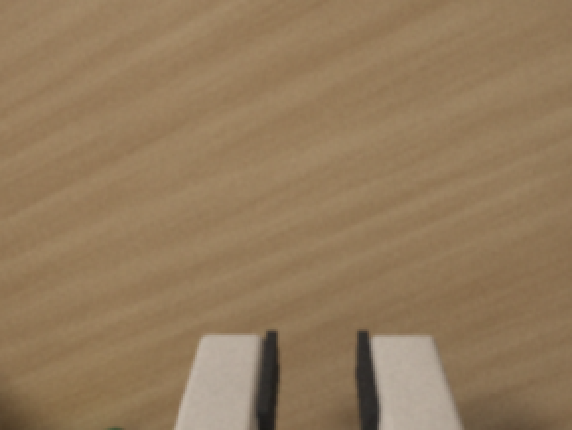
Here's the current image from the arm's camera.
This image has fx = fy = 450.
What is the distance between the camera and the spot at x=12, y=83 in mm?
114 mm

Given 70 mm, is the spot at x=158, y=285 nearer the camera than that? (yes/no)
no

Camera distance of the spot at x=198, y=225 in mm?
116 mm

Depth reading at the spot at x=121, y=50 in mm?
110 mm

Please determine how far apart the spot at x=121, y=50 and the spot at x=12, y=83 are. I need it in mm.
29 mm

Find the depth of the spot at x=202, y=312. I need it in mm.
120 mm

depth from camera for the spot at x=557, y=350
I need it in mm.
112 mm

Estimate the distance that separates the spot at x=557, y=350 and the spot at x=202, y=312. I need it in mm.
90 mm

